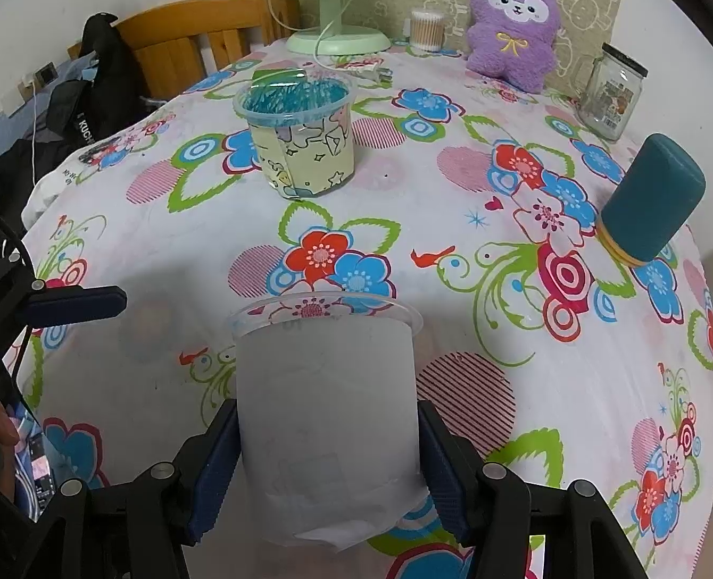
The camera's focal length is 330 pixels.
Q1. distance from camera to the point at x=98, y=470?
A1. About 115 mm.

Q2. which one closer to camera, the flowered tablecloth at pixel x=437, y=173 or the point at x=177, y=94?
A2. The closer one is the flowered tablecloth at pixel x=437, y=173.

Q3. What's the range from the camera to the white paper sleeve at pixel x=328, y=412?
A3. Estimated at 85 mm.

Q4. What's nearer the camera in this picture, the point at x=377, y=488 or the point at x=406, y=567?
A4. That would be the point at x=377, y=488.

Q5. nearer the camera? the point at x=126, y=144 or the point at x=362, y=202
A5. That would be the point at x=362, y=202.

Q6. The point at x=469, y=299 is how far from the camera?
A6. The camera is 180 mm from the point at x=469, y=299.

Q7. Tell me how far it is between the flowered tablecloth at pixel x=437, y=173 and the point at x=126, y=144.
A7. Best guess: 336 mm.

